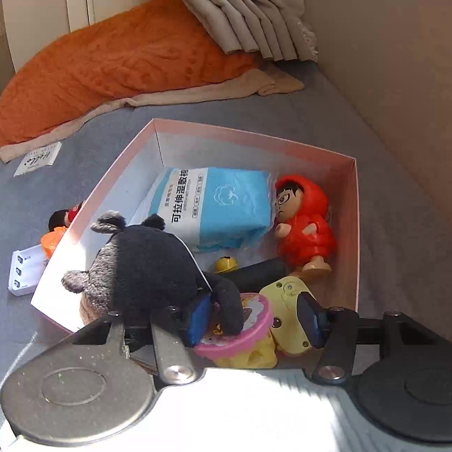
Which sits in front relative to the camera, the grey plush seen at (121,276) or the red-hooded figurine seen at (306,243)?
It's the grey plush.

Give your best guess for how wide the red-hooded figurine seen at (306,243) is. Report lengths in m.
I'd put it at 0.039 meters.

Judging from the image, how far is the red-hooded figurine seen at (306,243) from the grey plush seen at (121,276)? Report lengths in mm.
124 millimeters or so.

